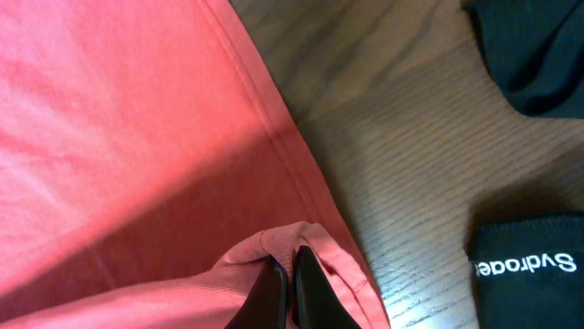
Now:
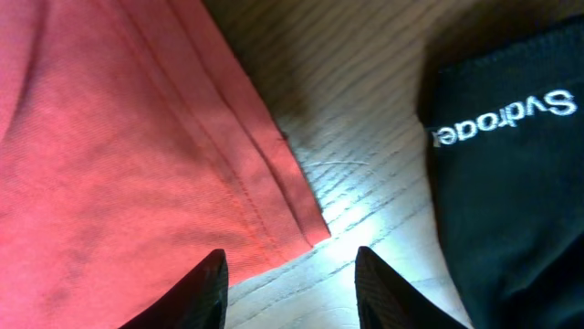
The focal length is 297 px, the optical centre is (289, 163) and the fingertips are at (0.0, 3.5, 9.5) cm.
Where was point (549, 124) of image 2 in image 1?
[560, 276]
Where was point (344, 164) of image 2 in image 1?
[410, 274]
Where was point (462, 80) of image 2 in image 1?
[492, 235]
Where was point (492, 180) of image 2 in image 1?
[522, 309]
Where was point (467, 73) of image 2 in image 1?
[495, 232]
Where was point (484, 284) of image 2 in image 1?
out of view
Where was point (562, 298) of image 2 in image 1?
out of view
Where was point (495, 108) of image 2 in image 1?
[518, 256]
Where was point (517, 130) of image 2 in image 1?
[536, 275]
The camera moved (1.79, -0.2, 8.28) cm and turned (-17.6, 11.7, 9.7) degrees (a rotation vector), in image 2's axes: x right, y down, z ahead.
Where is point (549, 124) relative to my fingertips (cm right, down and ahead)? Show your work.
Match in image 1: (560, 276)
Lens distortion: small
Without the rotation = (560, 276) rotated by (17.6, -11.7, -9.7) degrees = (462, 138)
Disparity in x = 462 - 549 = -87 px
Pixels from centre = 462 - 289 = 173 px
Depth = (focal length * move right - pixels from centre * move ahead) / disparity = (297 * 1.79 - 173 * 8.28) / (-87) = (531.63 - 1432.44) / (-87) = -900.81 / (-87) = 10.4 cm
Right of the camera ~ 9.3 cm
Down from the camera ~ -1.3 cm
From the fingertips = (right, down, depth) - fingertips = (9.3, -1.3, 10.4) - (0.0, 3.5, 9.5) = (9.3, -4.8, 0.9) cm
Is that point where the fingertips would close? no
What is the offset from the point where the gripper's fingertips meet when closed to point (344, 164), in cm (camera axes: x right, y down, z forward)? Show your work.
Match in image 1: (410, 274)
Lens distortion: small
Without the rotation = (410, 274) rotated by (17.6, -11.7, -9.7) degrees = (347, 160)
Disparity in y = 160 - 164 = -4 px, too small to triangulate
Estimated depth ~ 12.7 cm
Right of the camera = (x - centre x) * depth / focal length = (344 - 289) * 12.7 / 297 = 2.4 cm
Down from the camera = (y - centre y) * depth / focal length = (164 - 163) * 12.7 / 297 = 0.0 cm
From the fingertips = (right, down, depth) - fingertips = (2.4, 0.0, 12.7) - (0.0, 3.5, 9.5) = (2.4, -3.5, 3.2) cm
Is that point where the fingertips would close? no
